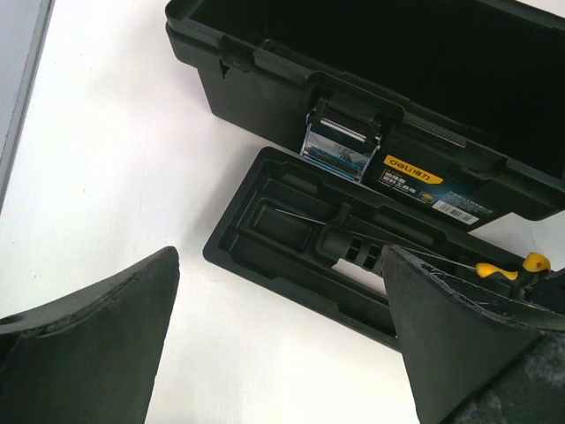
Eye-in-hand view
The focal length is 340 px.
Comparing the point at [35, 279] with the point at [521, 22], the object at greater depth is the point at [35, 279].
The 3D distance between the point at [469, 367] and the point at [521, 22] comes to 33.5 centimeters.
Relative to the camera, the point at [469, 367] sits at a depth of 8.0 centimeters.
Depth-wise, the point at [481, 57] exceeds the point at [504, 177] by 8.3 centimeters.
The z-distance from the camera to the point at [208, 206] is 37.9 centimeters.
